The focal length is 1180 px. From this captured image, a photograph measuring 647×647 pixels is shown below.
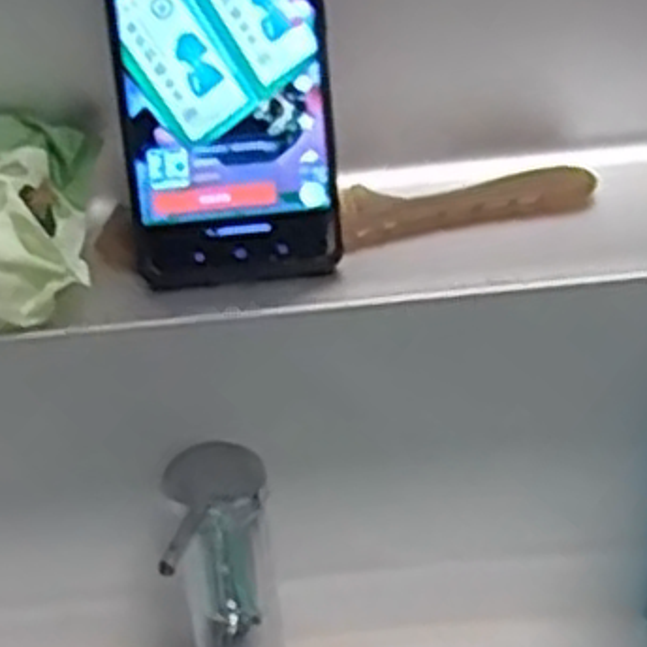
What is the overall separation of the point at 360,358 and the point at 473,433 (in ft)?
0.27

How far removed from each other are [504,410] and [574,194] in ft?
0.66

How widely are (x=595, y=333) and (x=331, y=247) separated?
24.7cm

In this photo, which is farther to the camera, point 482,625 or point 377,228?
point 482,625

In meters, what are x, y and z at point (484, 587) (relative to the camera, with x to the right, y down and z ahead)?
(0.096, 0.157, 0.690)

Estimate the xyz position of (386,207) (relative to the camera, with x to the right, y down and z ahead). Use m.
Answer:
(0.026, -0.048, 0.505)

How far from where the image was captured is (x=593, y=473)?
0.68 metres

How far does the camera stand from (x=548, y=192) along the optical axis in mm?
499

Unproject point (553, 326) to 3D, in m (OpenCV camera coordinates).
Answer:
(0.127, 0.002, 0.657)

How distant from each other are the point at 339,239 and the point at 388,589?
0.977 ft

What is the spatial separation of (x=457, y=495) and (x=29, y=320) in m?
0.33

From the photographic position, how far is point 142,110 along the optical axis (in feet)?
1.49

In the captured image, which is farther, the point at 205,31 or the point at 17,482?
the point at 17,482

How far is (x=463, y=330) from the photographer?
65.7cm

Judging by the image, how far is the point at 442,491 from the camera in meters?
0.68

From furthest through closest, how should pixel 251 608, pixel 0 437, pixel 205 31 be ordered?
pixel 0 437 → pixel 251 608 → pixel 205 31

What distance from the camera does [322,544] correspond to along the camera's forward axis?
0.68 m

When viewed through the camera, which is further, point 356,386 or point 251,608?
point 356,386

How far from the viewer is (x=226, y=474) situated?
541 millimetres

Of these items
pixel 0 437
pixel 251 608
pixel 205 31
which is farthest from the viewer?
pixel 0 437

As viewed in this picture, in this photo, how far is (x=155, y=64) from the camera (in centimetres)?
44.9

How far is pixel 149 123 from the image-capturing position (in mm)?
455

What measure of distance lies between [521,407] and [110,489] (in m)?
0.24
